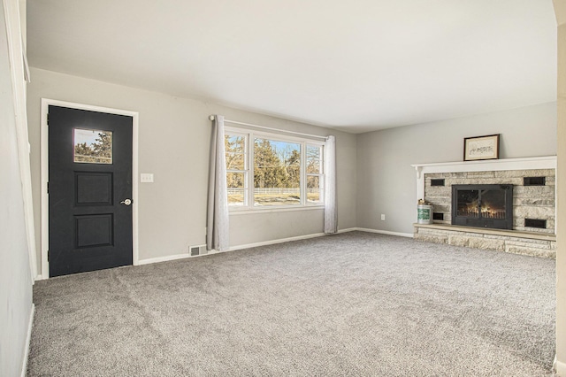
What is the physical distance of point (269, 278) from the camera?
3436 mm

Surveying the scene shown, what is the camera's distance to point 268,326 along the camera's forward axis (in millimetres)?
2254

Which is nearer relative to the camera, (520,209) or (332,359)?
(332,359)

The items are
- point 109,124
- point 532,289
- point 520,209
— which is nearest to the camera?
point 532,289

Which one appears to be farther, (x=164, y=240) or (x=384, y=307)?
(x=164, y=240)

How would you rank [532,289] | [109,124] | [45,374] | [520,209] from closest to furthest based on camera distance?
[45,374] < [532,289] < [109,124] < [520,209]

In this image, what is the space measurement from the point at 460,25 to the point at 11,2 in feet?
10.0

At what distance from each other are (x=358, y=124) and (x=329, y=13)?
4.12 meters

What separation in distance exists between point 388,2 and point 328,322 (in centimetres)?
247

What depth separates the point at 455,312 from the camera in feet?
8.20

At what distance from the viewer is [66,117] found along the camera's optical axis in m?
3.54

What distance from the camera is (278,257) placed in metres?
4.47

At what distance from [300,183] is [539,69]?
4.01m

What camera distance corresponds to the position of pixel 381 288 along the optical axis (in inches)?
122

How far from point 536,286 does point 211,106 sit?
4.83 metres

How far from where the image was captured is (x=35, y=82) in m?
3.36

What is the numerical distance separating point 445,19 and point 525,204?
403 centimetres

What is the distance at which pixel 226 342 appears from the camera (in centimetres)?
201

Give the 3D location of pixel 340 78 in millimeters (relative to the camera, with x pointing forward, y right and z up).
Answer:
(3648, 709, 1369)

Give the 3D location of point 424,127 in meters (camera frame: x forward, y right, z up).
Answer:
(6.11, 2.94, 1.26)

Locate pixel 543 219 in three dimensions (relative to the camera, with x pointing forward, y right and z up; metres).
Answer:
(4.71, 4.18, -0.50)

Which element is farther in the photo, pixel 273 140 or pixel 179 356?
pixel 273 140

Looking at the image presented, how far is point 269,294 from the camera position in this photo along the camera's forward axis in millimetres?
2922
